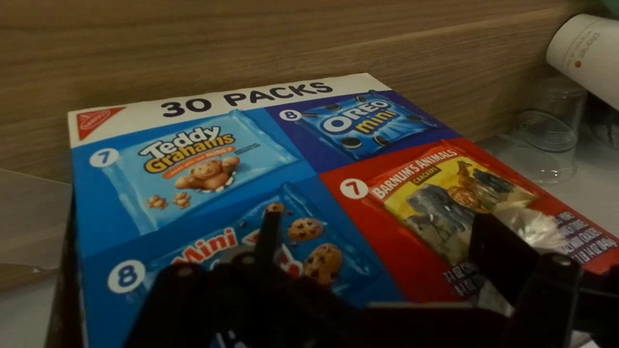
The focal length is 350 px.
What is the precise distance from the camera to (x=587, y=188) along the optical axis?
17.96 inches

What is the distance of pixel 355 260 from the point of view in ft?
0.502

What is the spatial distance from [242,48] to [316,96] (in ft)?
0.219

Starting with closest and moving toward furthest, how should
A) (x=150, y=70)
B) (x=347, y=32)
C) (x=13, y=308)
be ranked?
(x=150, y=70)
(x=347, y=32)
(x=13, y=308)

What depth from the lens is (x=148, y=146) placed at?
0.212 m

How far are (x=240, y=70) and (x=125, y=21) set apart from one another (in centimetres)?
8.2

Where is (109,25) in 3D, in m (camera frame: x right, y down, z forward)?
(-0.128, -0.096, 0.225)

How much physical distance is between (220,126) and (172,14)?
3.19 inches

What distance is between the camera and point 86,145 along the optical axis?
0.685 ft

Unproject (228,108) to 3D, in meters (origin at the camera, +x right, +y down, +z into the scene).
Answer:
(-0.060, -0.048, 0.256)

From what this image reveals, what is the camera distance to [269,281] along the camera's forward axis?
10.0 centimetres

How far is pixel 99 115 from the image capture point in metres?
0.238

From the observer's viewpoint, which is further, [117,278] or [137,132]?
[137,132]

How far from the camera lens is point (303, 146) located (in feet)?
0.724

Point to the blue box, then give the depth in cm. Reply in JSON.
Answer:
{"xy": [208, 165], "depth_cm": 20.1}

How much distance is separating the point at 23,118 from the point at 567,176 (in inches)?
22.67

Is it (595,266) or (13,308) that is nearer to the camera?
(595,266)

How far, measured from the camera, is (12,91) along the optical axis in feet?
0.735
